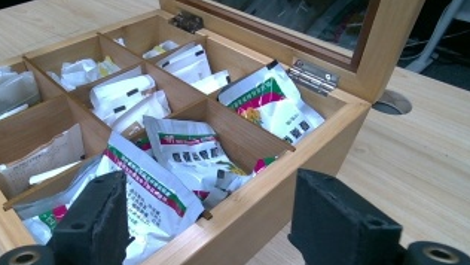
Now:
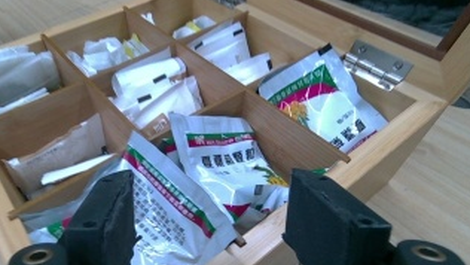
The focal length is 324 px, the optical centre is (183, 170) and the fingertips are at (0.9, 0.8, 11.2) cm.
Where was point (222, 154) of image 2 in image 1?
[190, 152]
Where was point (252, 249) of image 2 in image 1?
[217, 221]
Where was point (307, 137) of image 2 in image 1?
[262, 135]
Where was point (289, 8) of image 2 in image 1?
[240, 33]
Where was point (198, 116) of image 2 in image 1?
[168, 120]
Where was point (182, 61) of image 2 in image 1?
[151, 78]
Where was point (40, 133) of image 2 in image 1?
[25, 142]
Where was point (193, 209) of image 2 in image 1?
[167, 194]
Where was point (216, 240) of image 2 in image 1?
[187, 217]
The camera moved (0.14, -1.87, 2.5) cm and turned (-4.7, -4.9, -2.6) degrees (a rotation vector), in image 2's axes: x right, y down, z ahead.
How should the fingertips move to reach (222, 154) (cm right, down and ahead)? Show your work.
Same point in image 1: (190, 152)
Lens distortion: small
Without the rotation = (190, 152) rotated by (4.7, 4.9, 2.6) degrees = (219, 126)
Shift in y = 126 - 154 = -28 px
Pixels from centre = 126 - 170 = -44 px
Depth = (focal length * move down - pixels from centre * move ahead) / shift = (324 * (-1.87) - (-44) * 2.5) / (-28) = (-605.88 - (-110)) / (-28) = -495.88 / (-28) = 17.7 cm
Right of the camera = (x - centre x) * depth / focal length = (222 - 183) * 17.7 / 324 = 2.1 cm
Down from the camera = (y - centre y) * depth / focal length = (154 - 170) * 17.7 / 324 = -0.9 cm
Offset = (right, down, depth) - fingertips = (2.1, -0.9, 17.7) - (0.9, 0.8, 11.2) = (1.2, -1.7, 6.5) cm
Is that point where the fingertips would close? no
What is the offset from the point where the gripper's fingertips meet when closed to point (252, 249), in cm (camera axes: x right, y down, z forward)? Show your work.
Same point in image 1: (217, 221)
Lens distortion: small
Without the rotation = (217, 221) rotated by (4.7, 4.9, 2.6) degrees = (243, 197)
Shift in y = 197 - 249 = -52 px
Pixels from centre = 197 - 170 = 27 px
Depth = (focal length * move down - pixels from centre * move ahead) / shift = (324 * (-1.87) - 27 * 2.5) / (-52) = (-605.88 - 67.5) / (-52) = -673.38 / (-52) = 12.9 cm
Right of the camera = (x - centre x) * depth / focal length = (252 - 183) * 12.9 / 324 = 2.7 cm
Down from the camera = (y - centre y) * depth / focal length = (249 - 170) * 12.9 / 324 = 3.1 cm
Offset = (right, down, depth) - fingertips = (2.7, 3.1, 12.9) - (0.9, 0.8, 11.2) = (1.8, 2.3, 1.7) cm
Is that point where the fingertips would close? no
